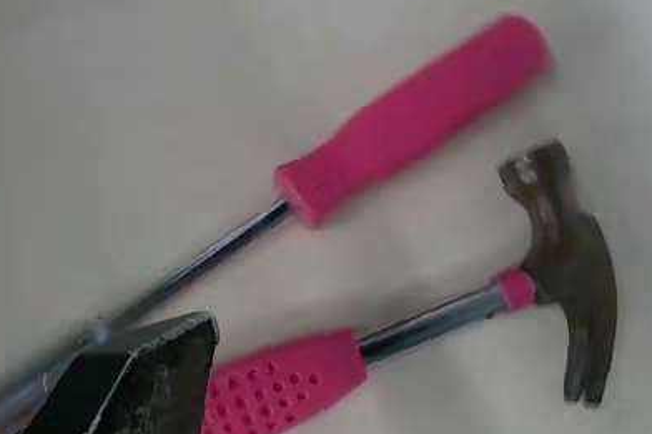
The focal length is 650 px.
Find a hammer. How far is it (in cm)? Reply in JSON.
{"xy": [265, 393], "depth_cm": 15.6}
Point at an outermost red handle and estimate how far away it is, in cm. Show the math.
Location: (479, 75)
Edge pixels: (394, 89), (433, 148)
Size in the image = sqrt((433 - 394)**2 + (148 - 89)**2) = 71 px
Actual size ~ 1.9 cm
Depth = focal length * actual size / size in the image = 650 * 1.9 / 71 = 17.4 cm
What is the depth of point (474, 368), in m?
0.179
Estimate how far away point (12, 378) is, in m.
0.156
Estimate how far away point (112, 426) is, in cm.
6.4
